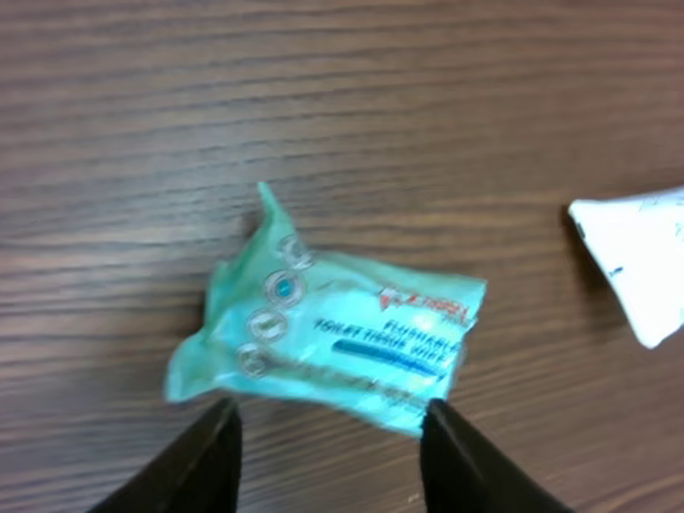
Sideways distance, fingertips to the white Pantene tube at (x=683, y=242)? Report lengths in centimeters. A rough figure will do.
18 centimeters to the right.

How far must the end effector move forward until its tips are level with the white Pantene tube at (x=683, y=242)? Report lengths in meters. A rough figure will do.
0.15 meters ahead.

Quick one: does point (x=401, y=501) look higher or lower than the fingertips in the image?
In the image, point (x=401, y=501) appears lower than the fingertips.

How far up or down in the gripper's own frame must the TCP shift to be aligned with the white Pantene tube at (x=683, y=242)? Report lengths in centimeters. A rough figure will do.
The gripper should go 2 centimeters down.

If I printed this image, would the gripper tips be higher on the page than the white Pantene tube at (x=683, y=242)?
No.

